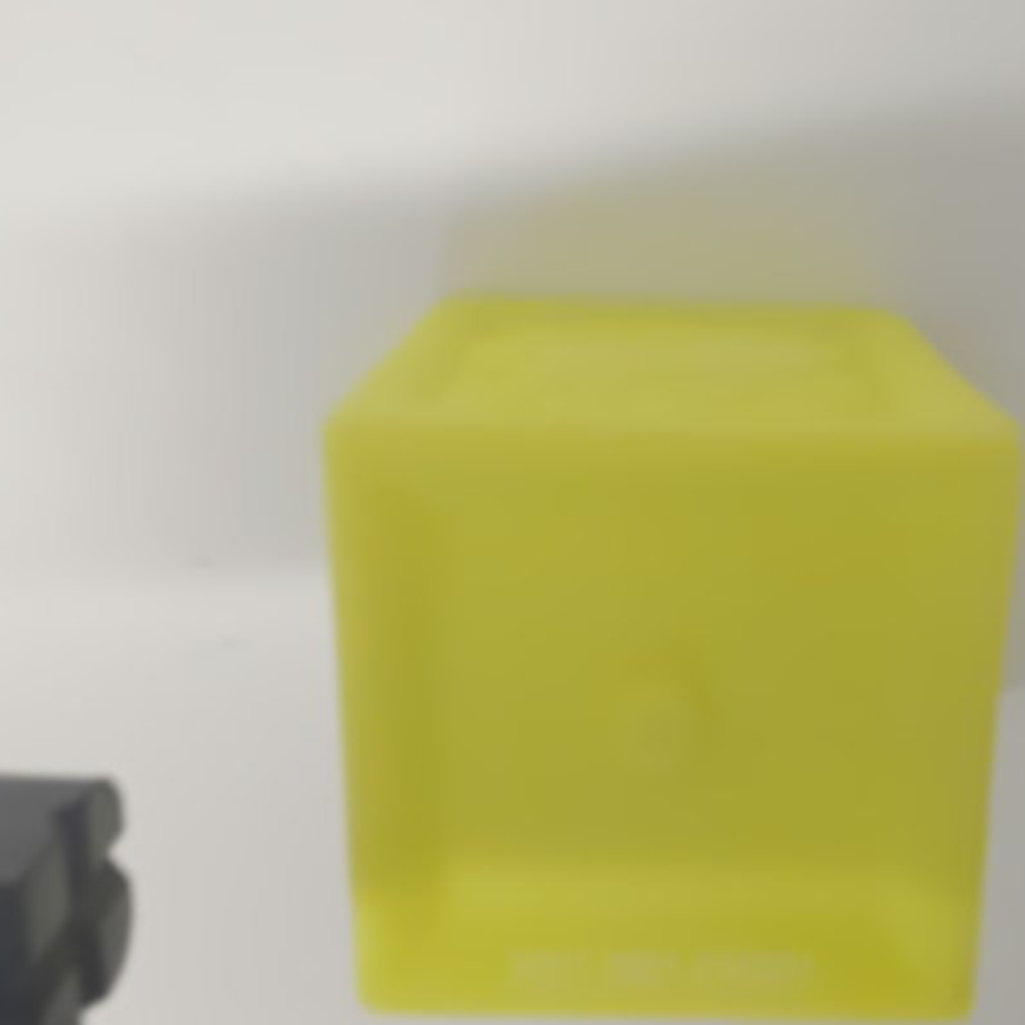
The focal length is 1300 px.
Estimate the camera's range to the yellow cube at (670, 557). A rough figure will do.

About 11 cm from the camera.

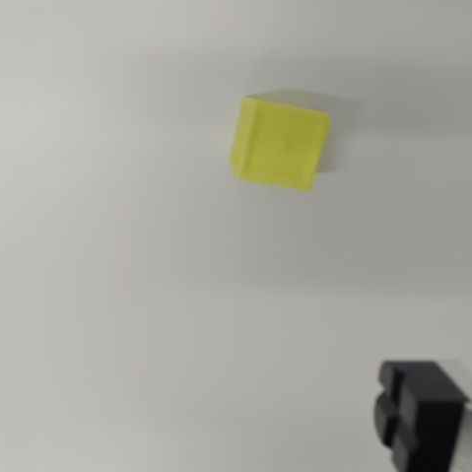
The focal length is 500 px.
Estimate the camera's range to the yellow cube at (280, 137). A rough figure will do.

About 35 cm from the camera.

